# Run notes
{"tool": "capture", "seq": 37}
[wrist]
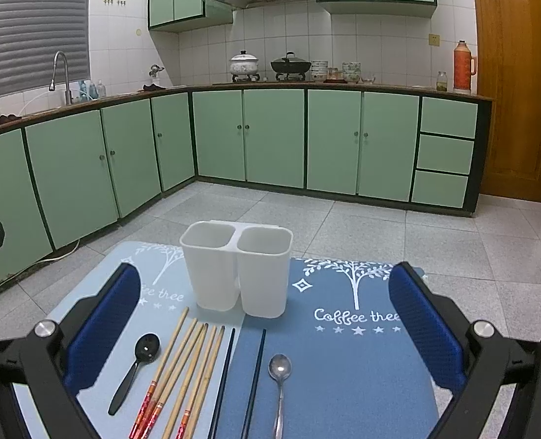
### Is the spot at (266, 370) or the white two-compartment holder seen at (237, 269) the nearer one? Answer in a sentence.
Of the spot at (266, 370) and the white two-compartment holder seen at (237, 269), the camera is closer to the spot at (266, 370).

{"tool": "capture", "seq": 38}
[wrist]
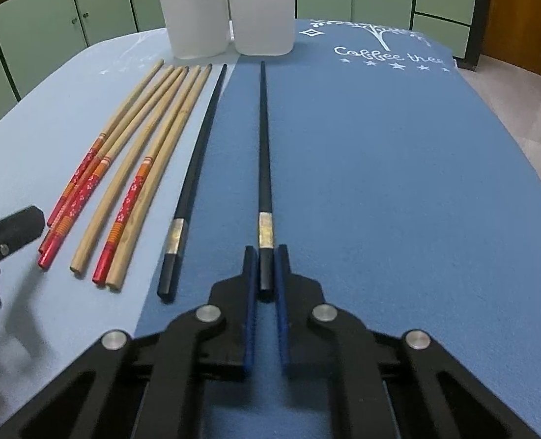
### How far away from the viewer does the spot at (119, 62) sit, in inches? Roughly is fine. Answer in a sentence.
Judging by eye, the spot at (119, 62) is 13 in from the camera.

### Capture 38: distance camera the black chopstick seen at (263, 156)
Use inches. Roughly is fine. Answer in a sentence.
The black chopstick seen at (263, 156) is at a depth of 7 in.

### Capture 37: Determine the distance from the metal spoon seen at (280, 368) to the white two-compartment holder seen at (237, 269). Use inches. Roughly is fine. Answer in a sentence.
The white two-compartment holder seen at (237, 269) lies at a distance from the metal spoon seen at (280, 368) of about 6 in.

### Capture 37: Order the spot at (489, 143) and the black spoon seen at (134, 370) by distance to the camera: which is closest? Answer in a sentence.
Of the spot at (489, 143) and the black spoon seen at (134, 370), the camera is closer to the black spoon seen at (134, 370).

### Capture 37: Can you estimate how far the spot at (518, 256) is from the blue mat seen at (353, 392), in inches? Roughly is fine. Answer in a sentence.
Measured in 3D, the distance from the blue mat seen at (353, 392) to the spot at (518, 256) is 64 in.

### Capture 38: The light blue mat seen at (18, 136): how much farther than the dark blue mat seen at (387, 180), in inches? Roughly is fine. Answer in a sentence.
How much farther the light blue mat seen at (18, 136) is than the dark blue mat seen at (387, 180) from the camera: 3 in.

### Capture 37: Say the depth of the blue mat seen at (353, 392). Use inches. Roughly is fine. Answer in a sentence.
The estimated depth of the blue mat seen at (353, 392) from the camera is 12 in.

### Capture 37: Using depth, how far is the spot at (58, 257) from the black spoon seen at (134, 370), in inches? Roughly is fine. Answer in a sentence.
In the real scene, the spot at (58, 257) and the black spoon seen at (134, 370) are separated by 58 in, point to point.

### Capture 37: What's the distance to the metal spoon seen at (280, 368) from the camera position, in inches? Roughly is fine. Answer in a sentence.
From where the picture was taken, the metal spoon seen at (280, 368) is about 14 in away.

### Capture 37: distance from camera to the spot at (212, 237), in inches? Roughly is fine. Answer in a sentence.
Measured from the camera, the spot at (212, 237) is 18 in away.

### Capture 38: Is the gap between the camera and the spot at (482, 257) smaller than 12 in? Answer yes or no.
yes

